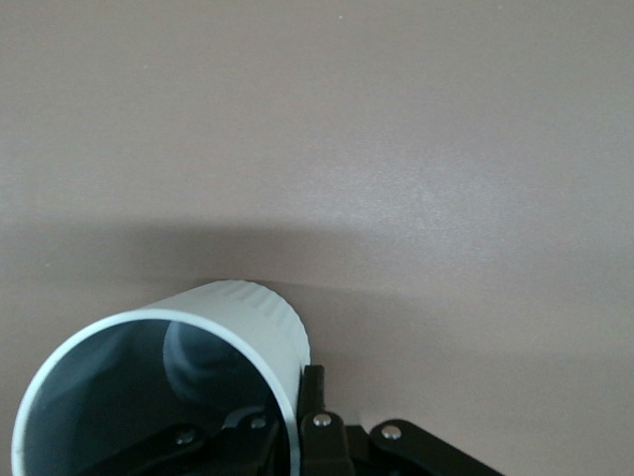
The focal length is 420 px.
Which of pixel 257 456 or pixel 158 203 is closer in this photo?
pixel 257 456

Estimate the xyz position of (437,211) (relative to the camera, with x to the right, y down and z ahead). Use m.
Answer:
(0.060, -0.013, 0.206)

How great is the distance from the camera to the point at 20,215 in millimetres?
210

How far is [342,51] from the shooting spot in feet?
0.672

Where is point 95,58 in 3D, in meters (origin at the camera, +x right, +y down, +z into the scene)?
(-0.110, -0.089, 0.207)

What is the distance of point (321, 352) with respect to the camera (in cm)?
20.9

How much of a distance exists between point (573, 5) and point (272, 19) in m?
0.150

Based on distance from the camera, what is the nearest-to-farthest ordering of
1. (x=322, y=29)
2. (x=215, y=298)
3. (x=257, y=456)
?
(x=257, y=456)
(x=215, y=298)
(x=322, y=29)

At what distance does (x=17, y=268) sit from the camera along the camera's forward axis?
0.210 metres

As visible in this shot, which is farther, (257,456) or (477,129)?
(477,129)

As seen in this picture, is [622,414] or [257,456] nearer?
[257,456]

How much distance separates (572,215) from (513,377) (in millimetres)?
87

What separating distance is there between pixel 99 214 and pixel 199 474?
0.507 ft

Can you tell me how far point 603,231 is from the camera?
205mm

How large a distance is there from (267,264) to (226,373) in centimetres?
5.9

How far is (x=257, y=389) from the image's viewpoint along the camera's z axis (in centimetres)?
21.1

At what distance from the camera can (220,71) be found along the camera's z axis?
20.6 cm

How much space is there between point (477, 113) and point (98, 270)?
205 millimetres

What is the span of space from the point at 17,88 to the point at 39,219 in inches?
2.59

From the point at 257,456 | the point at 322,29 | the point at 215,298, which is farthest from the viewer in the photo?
the point at 322,29

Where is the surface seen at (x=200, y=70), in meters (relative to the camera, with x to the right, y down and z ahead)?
(-0.058, -0.083, 0.206)

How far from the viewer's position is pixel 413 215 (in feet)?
0.678

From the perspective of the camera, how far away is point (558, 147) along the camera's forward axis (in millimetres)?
205
